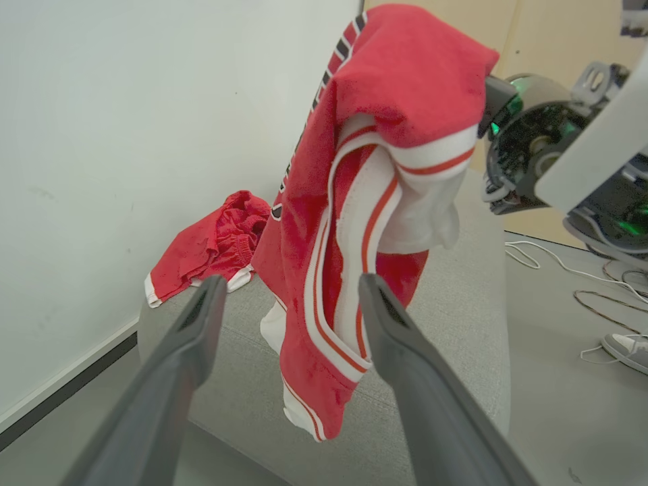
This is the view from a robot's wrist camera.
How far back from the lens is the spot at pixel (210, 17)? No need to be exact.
28 in

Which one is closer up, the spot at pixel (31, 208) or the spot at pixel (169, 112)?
The spot at pixel (31, 208)

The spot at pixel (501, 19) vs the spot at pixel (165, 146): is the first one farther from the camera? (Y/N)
Y

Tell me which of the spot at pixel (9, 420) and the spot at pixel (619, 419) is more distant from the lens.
The spot at pixel (619, 419)

